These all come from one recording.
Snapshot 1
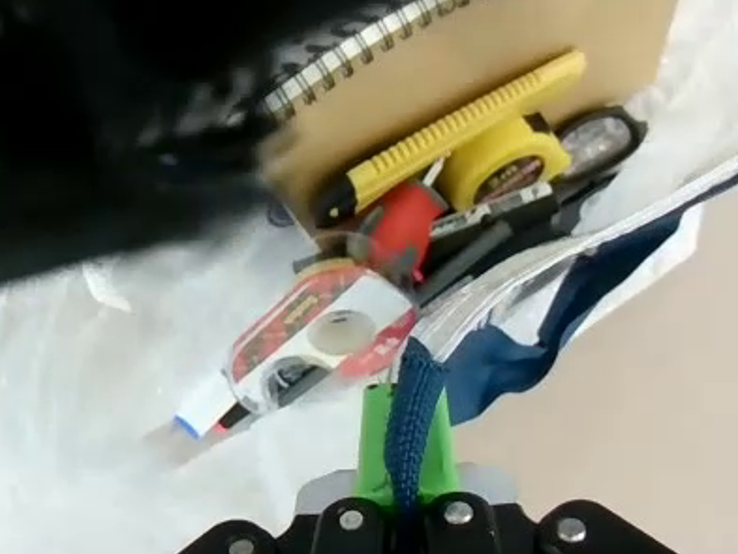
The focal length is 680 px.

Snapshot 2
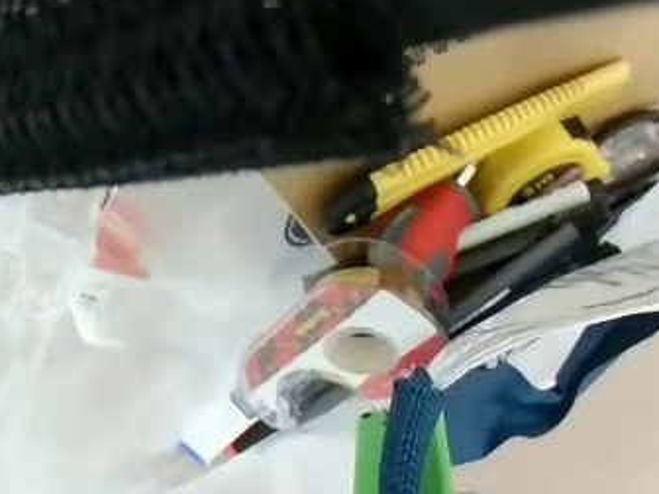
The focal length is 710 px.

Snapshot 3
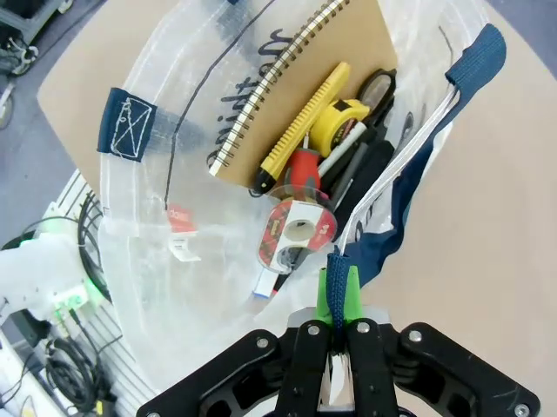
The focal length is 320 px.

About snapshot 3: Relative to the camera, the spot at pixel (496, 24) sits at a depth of 0.33 metres.
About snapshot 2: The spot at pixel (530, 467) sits 0.35 metres from the camera.
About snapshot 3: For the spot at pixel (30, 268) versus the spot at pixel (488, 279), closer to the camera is the spot at pixel (488, 279).
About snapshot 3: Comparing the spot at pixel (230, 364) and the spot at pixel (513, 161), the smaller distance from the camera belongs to the spot at pixel (230, 364).
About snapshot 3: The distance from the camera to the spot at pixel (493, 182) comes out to 0.34 metres.
